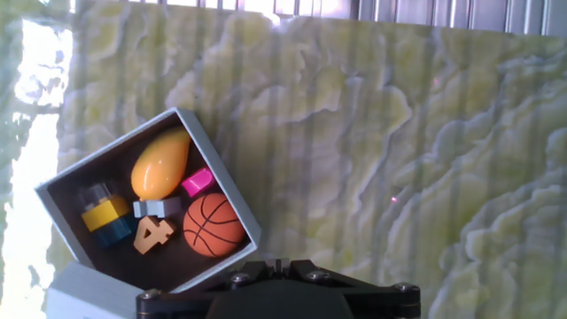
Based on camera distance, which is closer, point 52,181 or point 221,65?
point 52,181

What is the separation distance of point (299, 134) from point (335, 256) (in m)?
0.137

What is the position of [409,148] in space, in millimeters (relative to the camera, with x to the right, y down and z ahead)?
(130, -8, 423)

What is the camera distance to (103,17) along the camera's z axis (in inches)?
16.02

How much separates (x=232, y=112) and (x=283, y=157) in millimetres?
71

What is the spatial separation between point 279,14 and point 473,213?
0.292 meters

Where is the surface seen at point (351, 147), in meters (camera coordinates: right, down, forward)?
(0.069, -0.009, 0.421)

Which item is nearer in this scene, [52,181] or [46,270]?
[52,181]

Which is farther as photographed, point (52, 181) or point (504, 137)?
point (504, 137)

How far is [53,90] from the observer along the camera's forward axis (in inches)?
16.18

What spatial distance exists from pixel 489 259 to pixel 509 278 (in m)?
0.032

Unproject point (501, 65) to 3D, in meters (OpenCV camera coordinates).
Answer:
(0.225, -0.094, 0.419)

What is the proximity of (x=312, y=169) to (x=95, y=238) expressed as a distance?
0.225 meters

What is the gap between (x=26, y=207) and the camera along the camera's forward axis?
0.419m

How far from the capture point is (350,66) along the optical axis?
0.415 metres

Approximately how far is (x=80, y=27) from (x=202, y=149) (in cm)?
19.2

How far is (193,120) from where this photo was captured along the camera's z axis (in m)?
0.383

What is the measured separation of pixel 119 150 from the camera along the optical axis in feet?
1.300

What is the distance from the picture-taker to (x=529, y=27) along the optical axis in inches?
16.44

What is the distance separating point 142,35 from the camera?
409mm

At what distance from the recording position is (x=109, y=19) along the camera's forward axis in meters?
0.407
